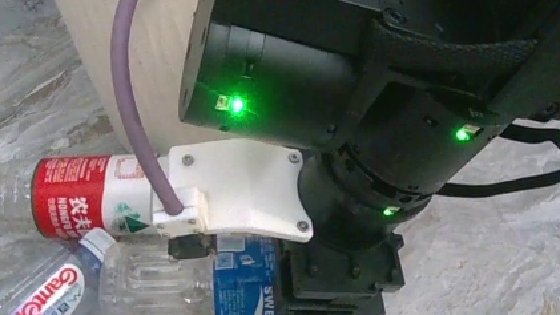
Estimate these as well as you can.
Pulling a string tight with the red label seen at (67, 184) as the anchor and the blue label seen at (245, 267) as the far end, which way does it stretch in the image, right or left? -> right
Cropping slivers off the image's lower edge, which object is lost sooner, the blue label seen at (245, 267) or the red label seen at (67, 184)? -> the blue label
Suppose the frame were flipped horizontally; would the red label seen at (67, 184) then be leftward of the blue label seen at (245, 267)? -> no
